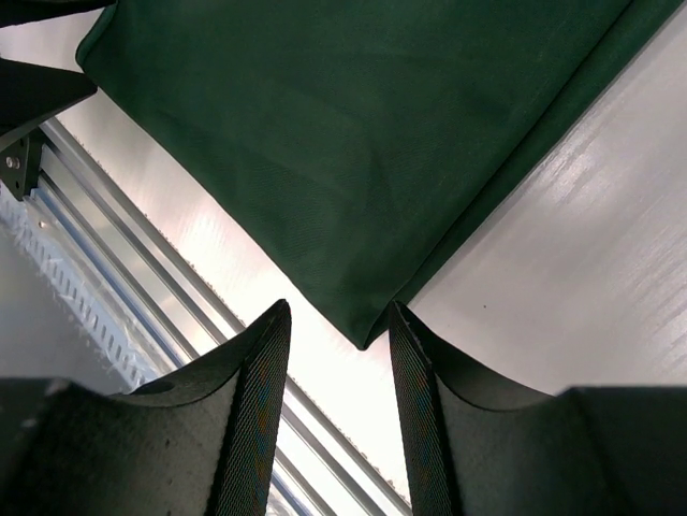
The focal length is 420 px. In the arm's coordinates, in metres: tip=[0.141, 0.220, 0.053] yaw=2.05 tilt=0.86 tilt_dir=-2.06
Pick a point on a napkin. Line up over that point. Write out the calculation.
Napkin: at (354, 140)
Going straight down, the gripper lands at: (388, 285)
Offset right in the image ≈ -0.017 m
Offset up in the image ≈ 0.061 m
Image right, in the arm's axes = (cos(yaw), sin(yaw)) = (cos(2.05), sin(2.05)) = (-0.461, 0.887)
Image up, in the arm's axes = (-sin(yaw), cos(yaw)) = (-0.887, -0.461)
Move = offset right × image right + offset up × image up = -0.017 × (-0.461, 0.887) + 0.061 × (-0.887, -0.461) = (-0.046, -0.043) m
New position = tip + move = (0.141, 0.220) + (-0.046, -0.043) = (0.095, 0.177) m
Length of the move = √((-0.046)² + (-0.043)²) = 0.063 m
Lined up already (within 0.02 m)? 0.063 ≥ 0.02, so no
